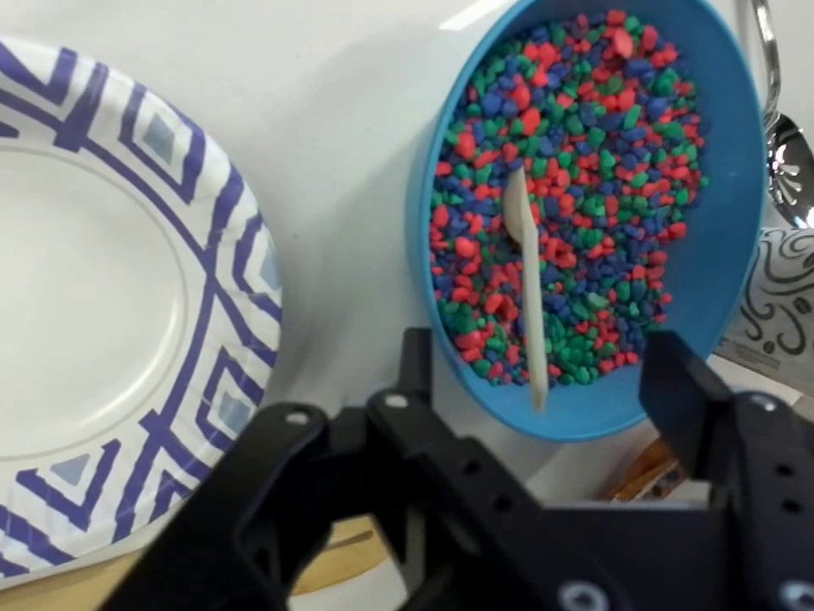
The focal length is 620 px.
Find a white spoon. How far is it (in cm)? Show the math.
Location: (533, 298)
Edge pixels: (512, 171), (547, 396)
Span in pixels = √((547 − 512)² + (396 − 171)²) = 228 px
True span ≈ 9.0 cm
Depth = focal length × true span / span in pixels = 620 × 9.0 / 228 = 24.5 cm
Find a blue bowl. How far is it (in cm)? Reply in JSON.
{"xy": [726, 187], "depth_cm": 27.9}
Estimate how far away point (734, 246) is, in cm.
28.1
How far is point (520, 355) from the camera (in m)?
0.26
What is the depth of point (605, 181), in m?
0.26
